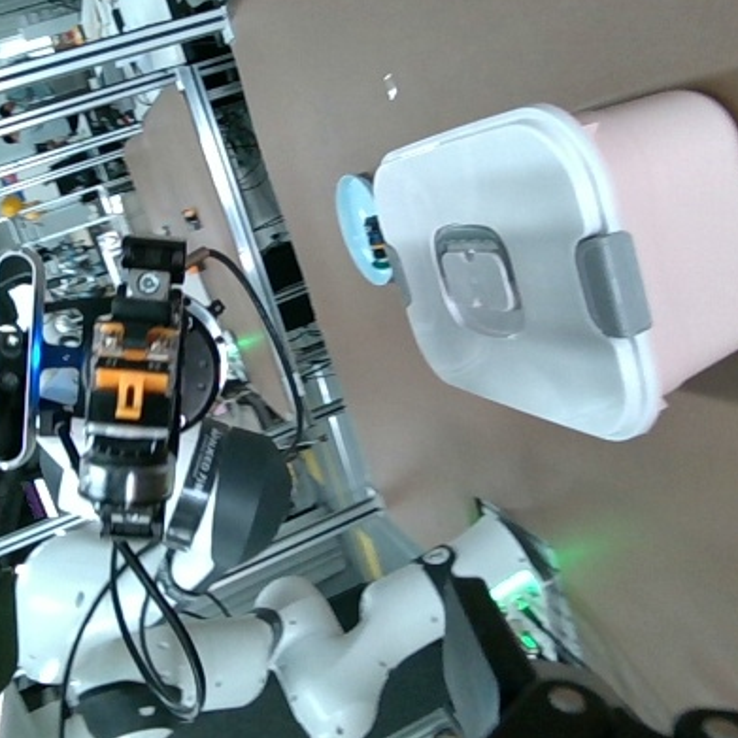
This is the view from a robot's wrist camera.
| remaining gripper advance to the white lid near (x=489, y=204) (millimeters) | 397 |
| finger alignment to the white lid near (x=489, y=204) (millimeters; count right and up as positive) | (+167, +105) |
